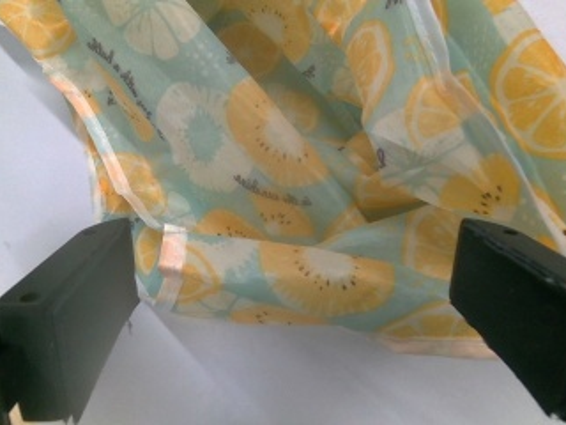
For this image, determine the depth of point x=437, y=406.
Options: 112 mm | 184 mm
184 mm
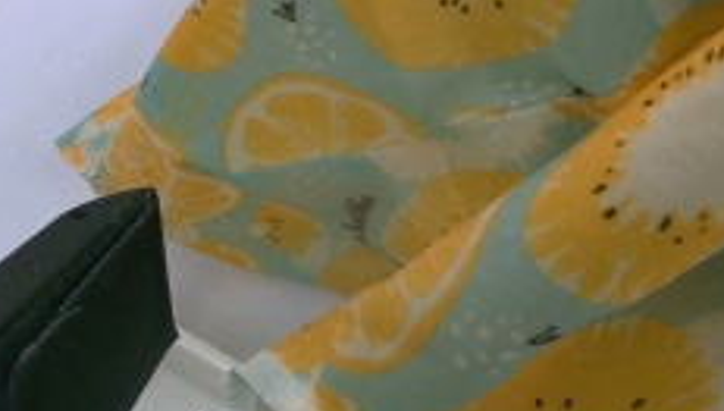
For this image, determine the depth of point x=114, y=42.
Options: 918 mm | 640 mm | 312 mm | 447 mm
312 mm
